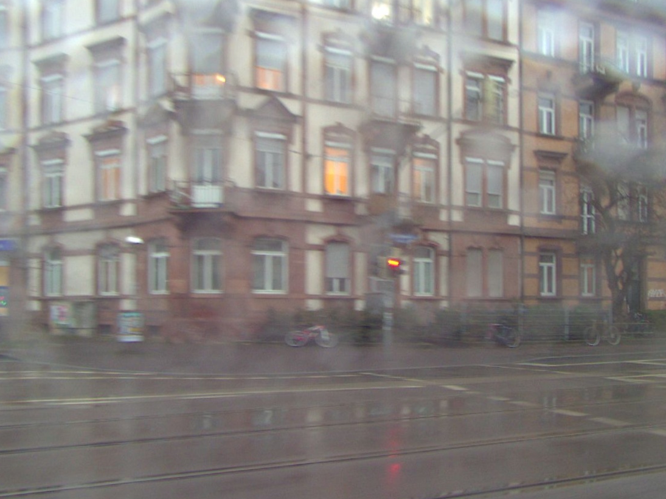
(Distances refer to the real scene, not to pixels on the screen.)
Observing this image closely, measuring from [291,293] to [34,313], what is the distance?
12.2 meters

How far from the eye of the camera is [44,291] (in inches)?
1019

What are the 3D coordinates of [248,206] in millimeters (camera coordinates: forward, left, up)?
(22022, 3136, 1497)

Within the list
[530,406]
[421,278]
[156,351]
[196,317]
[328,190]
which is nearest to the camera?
[530,406]

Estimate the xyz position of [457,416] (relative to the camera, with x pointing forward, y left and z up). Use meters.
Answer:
(8.23, -1.71, -2.21)

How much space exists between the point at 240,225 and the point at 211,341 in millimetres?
4168

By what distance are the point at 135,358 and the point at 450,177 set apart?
15.6 m

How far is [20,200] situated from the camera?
86.7 ft

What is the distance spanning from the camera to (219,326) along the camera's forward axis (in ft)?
69.8

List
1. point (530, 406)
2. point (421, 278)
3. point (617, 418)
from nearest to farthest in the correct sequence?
point (617, 418)
point (530, 406)
point (421, 278)

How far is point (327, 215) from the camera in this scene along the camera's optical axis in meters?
23.6

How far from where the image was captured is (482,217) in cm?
2686

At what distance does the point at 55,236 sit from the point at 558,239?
75.3 ft

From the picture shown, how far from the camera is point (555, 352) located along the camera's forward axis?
18.5 meters

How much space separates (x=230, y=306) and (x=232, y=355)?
4.47m

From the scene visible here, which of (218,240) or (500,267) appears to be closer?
(218,240)

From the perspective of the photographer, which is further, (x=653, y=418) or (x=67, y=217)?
(x=67, y=217)

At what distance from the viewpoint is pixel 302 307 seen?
22592mm

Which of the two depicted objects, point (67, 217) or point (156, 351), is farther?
point (67, 217)

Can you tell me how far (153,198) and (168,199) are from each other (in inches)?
88.4

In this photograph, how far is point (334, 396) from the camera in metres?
9.64

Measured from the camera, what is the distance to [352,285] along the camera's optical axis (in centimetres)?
2385

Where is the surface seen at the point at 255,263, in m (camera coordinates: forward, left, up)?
(22.54, 2.97, -0.50)
